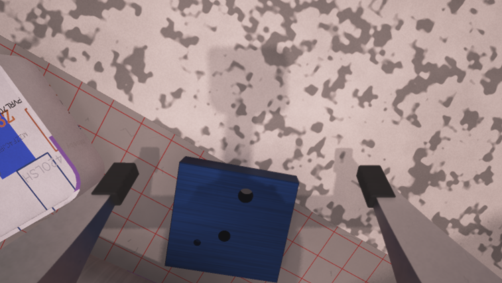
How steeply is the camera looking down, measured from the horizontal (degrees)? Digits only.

78

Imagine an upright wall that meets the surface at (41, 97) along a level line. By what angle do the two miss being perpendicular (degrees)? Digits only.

90

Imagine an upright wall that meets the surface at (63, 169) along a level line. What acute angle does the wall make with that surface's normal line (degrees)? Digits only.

0

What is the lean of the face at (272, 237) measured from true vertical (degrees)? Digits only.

90

